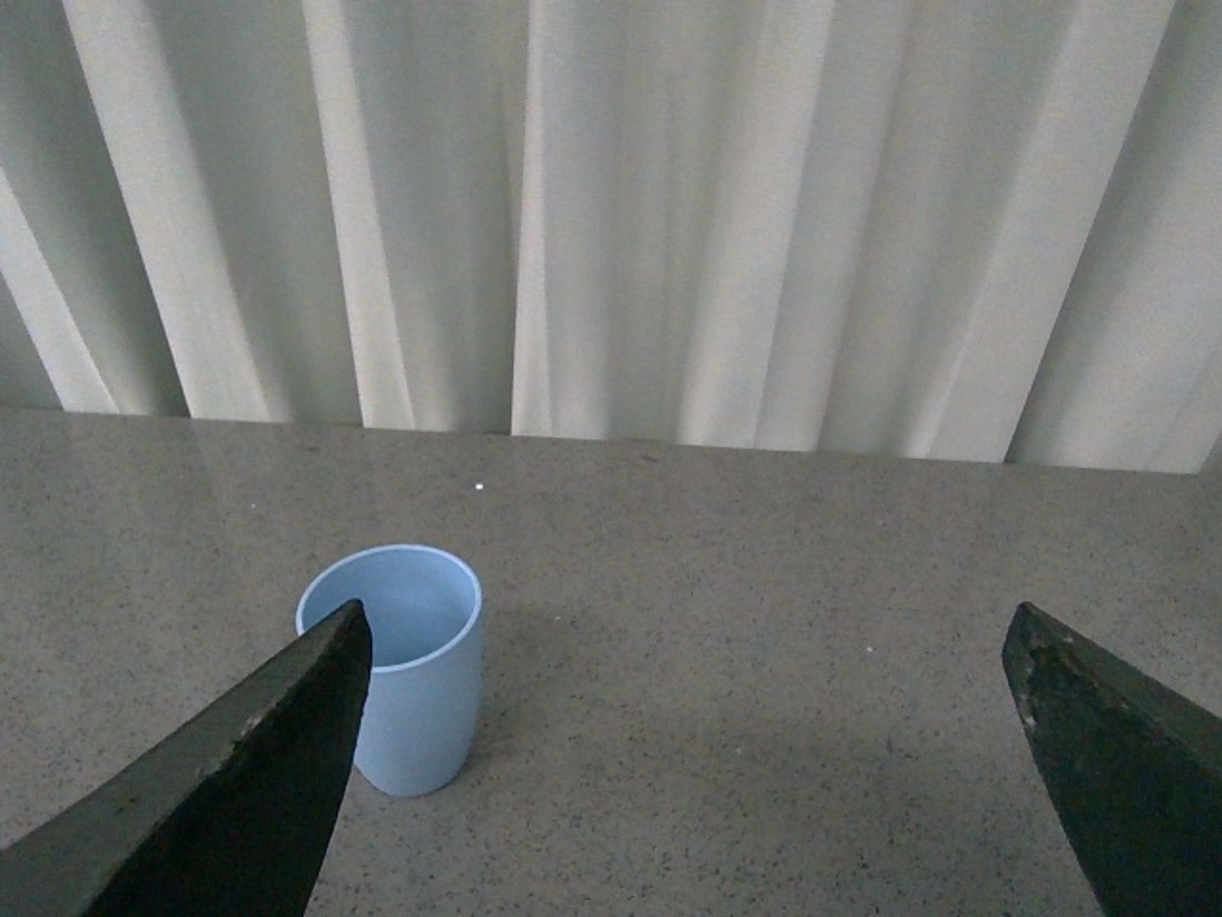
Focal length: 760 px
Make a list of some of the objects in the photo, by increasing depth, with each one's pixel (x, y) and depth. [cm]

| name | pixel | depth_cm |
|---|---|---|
| light blue cup | [422, 604] | 38.2 |
| white curtain | [976, 230] | 55.2 |

